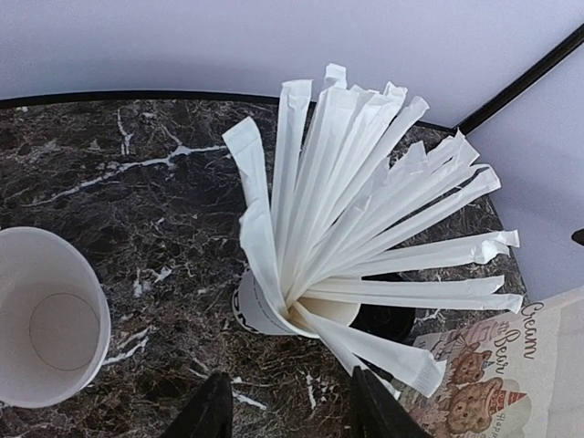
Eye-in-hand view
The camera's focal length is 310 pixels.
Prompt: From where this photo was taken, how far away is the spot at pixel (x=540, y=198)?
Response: ~0.637 m

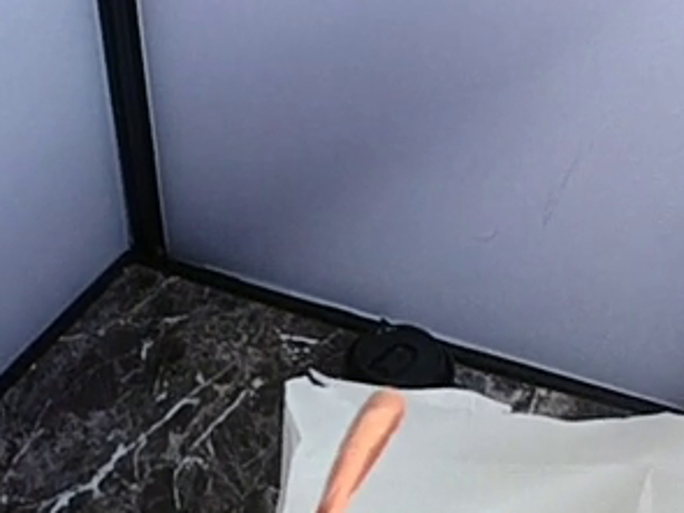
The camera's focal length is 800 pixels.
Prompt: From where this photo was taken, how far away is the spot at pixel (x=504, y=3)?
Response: ~0.642 m

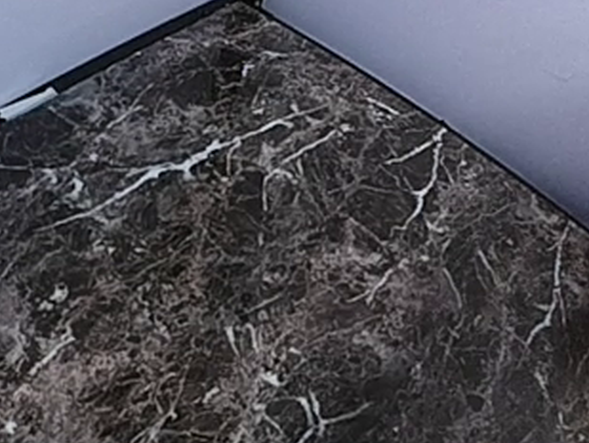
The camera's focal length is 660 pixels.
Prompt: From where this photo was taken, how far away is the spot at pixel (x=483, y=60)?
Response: ~0.736 m

